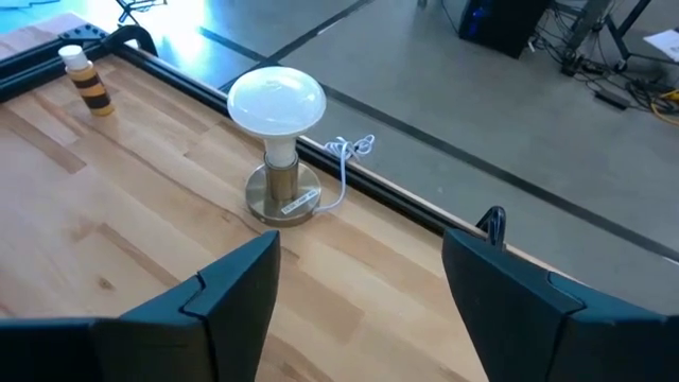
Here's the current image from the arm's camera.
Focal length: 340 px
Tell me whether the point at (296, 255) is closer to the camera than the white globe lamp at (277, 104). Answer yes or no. no
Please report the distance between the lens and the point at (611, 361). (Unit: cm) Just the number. 5.1
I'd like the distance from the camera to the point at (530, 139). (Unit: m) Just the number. 1.886
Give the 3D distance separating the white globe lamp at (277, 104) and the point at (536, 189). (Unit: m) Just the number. 1.689
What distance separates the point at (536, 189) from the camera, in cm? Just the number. 166.7
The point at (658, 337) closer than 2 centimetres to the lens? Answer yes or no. no
